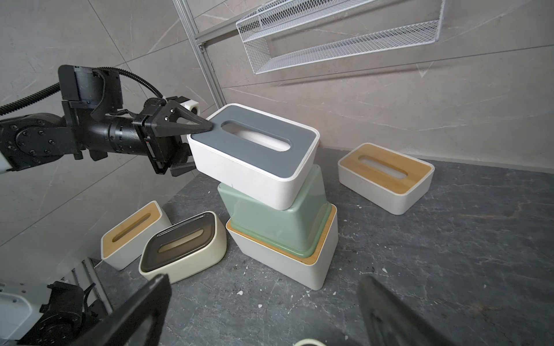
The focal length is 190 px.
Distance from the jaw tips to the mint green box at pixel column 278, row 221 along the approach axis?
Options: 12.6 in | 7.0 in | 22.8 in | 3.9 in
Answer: 7.0 in
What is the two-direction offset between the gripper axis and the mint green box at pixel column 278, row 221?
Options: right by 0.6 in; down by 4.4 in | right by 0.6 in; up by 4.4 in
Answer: right by 0.6 in; down by 4.4 in
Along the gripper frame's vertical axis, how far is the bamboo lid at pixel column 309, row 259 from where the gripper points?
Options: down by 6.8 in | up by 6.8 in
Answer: down by 6.8 in
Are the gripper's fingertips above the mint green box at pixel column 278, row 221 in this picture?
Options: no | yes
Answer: no
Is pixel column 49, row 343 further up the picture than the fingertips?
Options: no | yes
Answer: no
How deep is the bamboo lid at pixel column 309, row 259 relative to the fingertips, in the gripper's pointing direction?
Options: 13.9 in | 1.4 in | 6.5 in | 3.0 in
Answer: 6.5 in
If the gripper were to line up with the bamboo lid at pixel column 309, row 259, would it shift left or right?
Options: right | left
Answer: right
